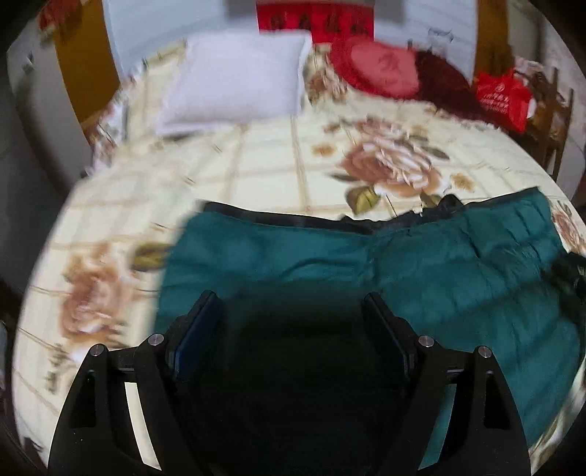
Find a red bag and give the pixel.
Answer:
[502, 99]

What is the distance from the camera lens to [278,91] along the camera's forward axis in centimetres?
46.9

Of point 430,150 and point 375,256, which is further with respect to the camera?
point 430,150

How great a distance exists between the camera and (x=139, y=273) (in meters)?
0.22

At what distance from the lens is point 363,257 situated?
17.9 cm

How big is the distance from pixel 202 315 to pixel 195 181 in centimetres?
28.4

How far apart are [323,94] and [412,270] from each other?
69.5 cm

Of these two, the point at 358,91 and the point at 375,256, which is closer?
the point at 375,256

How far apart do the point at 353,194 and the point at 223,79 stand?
1.458ft

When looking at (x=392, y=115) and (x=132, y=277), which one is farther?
(x=392, y=115)

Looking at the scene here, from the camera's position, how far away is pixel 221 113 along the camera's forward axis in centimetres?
46.0

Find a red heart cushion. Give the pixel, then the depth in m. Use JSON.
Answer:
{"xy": [377, 66], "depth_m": 0.628}

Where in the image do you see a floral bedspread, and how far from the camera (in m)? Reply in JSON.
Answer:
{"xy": [264, 161], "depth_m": 0.345}

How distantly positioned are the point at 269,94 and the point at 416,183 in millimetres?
400

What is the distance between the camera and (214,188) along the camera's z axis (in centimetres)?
31.0

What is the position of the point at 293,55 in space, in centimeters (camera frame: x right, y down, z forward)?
(0.8, -51.3, 47.4)

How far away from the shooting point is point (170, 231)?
25.7 cm

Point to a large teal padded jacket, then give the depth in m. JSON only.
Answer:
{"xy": [421, 264], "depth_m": 0.165}

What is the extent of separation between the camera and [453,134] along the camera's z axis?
0.40 meters

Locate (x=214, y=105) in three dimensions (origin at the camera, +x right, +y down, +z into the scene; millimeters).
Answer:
(-181, -323, 448)

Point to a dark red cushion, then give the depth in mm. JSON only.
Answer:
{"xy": [447, 84], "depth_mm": 644}

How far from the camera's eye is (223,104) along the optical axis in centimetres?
45.1

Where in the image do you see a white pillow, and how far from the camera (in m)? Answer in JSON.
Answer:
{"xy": [238, 81], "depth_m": 0.442}
